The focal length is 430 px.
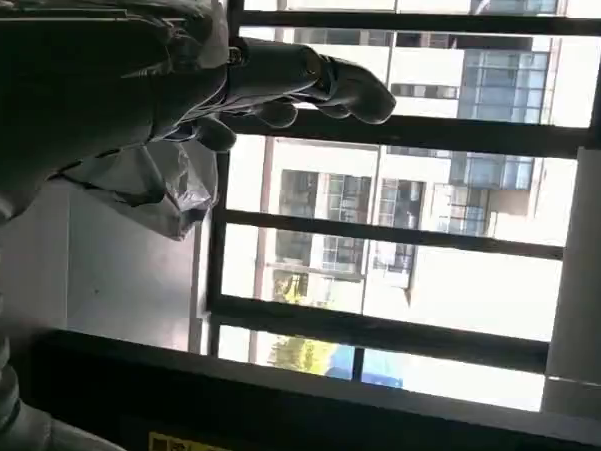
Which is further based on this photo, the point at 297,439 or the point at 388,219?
the point at 388,219

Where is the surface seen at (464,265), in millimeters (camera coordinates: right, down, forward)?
(767, 188, 2019)

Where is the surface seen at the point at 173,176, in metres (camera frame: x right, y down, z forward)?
(-0.074, -0.029, 0.247)

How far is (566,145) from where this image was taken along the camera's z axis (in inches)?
70.40

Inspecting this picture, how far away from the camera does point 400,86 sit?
6.622ft

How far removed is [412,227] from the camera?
206.8cm

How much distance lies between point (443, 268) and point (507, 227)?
0.339m

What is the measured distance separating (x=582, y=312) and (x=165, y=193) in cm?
178.2

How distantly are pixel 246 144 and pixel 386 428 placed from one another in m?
2.011

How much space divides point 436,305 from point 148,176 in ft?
6.600

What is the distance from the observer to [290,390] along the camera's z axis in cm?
32.1

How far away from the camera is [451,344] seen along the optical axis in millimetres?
2016

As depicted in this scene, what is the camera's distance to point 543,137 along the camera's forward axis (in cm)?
181.0

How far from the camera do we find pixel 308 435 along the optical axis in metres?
0.319

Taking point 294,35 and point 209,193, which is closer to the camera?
point 209,193

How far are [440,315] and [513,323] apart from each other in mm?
319

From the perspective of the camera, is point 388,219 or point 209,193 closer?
point 209,193

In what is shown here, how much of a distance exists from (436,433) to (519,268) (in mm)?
1881

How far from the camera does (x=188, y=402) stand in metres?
0.336

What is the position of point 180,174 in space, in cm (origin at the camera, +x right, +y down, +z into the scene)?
(-7.2, -3.1, 25.6)

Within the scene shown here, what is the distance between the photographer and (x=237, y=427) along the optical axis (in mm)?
329
